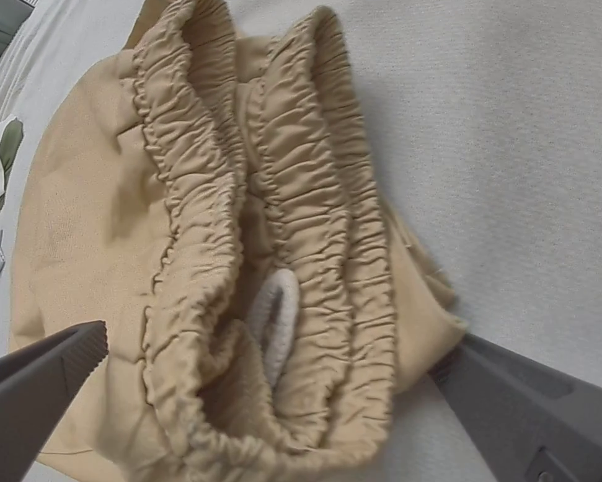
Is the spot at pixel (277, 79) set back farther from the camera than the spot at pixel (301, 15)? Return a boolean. false
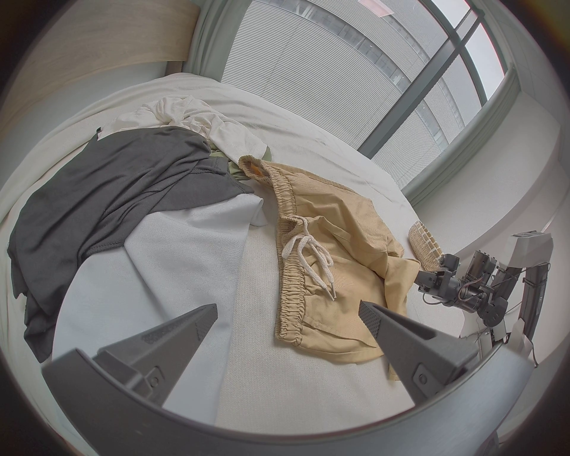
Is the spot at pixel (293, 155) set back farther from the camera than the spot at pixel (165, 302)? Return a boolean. true
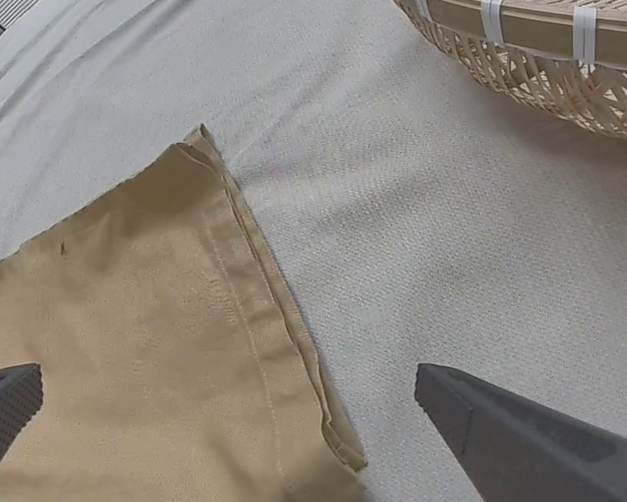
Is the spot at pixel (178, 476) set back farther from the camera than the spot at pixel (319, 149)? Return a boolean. false
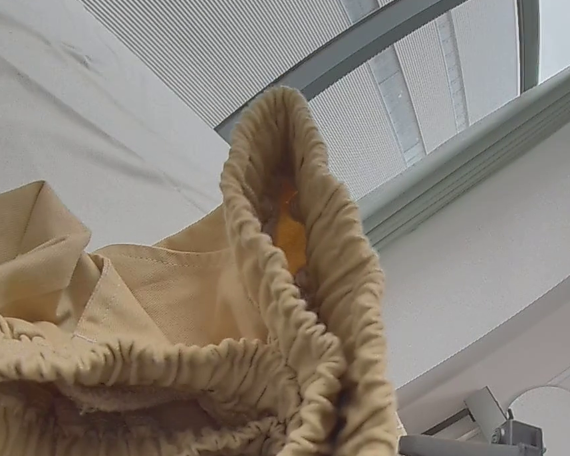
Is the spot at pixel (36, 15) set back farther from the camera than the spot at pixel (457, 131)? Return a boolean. false
